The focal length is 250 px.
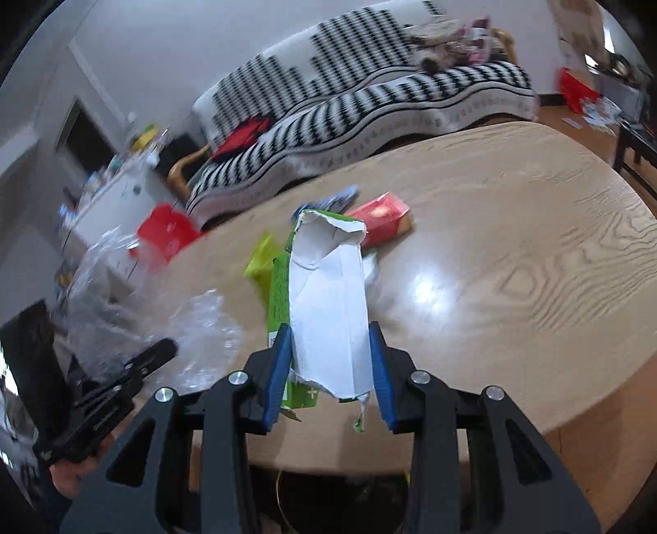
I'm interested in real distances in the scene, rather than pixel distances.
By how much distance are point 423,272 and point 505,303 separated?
10.4 cm

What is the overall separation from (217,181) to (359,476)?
3.731ft

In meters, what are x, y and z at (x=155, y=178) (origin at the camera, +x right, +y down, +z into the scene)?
(-1.219, -0.636, 1.363)

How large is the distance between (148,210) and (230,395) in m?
1.733

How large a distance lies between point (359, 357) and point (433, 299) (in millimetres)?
169

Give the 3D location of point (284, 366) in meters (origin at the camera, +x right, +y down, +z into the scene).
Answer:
(-0.019, 0.040, 0.098)

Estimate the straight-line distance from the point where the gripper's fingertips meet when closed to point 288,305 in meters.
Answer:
0.030

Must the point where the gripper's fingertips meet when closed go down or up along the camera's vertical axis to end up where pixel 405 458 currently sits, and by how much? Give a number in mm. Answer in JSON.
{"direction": "down", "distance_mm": 126}

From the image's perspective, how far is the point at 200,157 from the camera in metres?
1.243

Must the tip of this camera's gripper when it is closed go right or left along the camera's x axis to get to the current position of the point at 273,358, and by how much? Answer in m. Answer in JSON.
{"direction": "left", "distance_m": 0.023}

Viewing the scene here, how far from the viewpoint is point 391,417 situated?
6.6 cm

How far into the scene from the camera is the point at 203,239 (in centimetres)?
67.5

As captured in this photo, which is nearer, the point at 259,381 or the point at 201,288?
the point at 259,381

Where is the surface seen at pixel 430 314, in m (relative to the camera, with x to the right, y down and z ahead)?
(0.104, 0.047, 0.243)

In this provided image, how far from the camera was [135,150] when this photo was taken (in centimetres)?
124.7

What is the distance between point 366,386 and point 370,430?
0.431 feet

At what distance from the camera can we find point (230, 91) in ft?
3.714

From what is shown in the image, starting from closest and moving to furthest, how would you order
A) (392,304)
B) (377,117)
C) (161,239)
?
(392,304) < (377,117) < (161,239)

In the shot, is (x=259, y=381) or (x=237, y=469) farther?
(x=259, y=381)

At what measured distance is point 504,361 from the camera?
176 millimetres

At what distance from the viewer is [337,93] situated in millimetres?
1065

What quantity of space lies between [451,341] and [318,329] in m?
0.159

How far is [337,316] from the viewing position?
0.123m

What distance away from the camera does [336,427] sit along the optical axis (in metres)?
0.211

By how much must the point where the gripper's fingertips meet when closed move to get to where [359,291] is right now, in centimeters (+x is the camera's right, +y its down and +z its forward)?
(1.5, -2.5, 0.2)

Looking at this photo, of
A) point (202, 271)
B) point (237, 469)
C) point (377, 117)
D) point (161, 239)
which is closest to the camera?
point (237, 469)

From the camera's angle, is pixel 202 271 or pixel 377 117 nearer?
pixel 202 271
